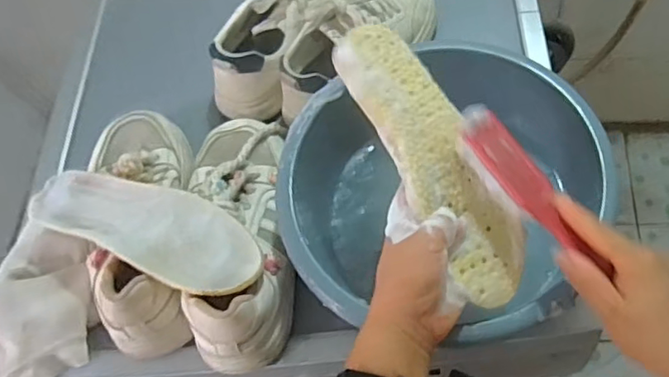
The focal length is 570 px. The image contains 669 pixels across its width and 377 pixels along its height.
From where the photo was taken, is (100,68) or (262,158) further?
(100,68)

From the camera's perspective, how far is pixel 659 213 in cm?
140.5

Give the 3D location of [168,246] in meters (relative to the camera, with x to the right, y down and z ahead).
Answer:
(-0.139, 0.051, 0.545)

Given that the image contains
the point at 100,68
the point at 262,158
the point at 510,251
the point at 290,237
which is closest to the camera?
the point at 510,251

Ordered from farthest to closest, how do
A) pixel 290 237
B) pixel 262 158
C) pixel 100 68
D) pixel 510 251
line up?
1. pixel 100 68
2. pixel 262 158
3. pixel 290 237
4. pixel 510 251

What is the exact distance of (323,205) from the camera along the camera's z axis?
58.6 centimetres

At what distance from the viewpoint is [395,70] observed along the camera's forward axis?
0.448 meters

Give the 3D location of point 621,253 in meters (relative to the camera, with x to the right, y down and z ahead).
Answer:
(0.194, 0.045, 0.356)

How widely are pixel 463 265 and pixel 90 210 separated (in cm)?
36.1

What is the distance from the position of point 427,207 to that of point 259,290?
0.180 metres

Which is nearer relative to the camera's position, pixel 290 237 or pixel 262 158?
pixel 290 237

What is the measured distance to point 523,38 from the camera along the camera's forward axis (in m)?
0.694

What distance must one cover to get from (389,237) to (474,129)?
0.338 ft

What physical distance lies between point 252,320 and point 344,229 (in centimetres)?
13.1

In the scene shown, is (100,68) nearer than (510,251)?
No

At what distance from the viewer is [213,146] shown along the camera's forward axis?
2.092ft

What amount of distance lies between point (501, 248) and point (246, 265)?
0.223m

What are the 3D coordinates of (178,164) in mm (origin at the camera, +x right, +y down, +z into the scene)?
(-152, -25, 633)

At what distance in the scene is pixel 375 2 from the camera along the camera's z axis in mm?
663

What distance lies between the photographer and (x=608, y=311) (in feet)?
1.161

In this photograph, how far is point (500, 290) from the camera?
425 millimetres

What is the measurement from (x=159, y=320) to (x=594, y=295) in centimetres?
38.2

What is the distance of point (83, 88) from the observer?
770 mm
